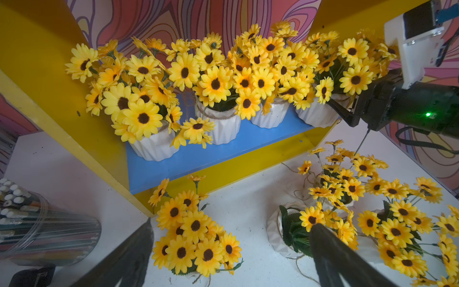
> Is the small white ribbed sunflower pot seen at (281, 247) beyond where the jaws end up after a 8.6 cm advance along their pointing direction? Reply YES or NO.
YES
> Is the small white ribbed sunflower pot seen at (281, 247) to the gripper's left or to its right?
Right
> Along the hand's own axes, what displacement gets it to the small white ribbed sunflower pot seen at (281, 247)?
Right: 10.2 cm, down: 23.6 cm and forward: 13.5 cm
